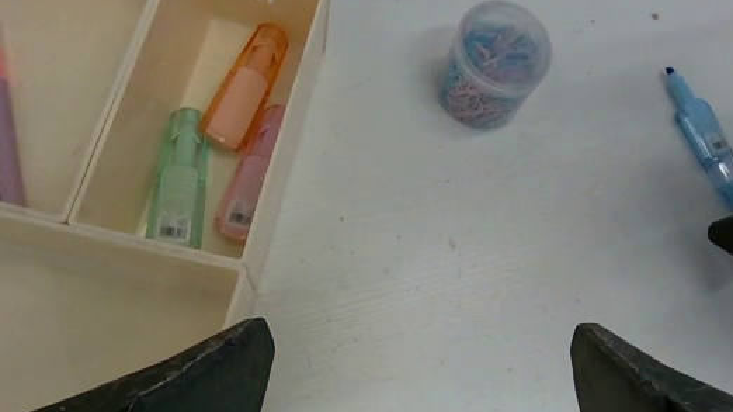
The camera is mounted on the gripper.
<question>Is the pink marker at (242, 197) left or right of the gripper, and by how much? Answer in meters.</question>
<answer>0.103 meters left, more or less.</answer>
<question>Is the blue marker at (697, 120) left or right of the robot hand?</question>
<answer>The answer is right.</answer>
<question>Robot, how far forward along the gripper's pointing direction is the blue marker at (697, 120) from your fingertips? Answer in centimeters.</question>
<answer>Around 25.6 centimeters to go.</answer>
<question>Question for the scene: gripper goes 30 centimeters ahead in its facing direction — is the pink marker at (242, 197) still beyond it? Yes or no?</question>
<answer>no</answer>
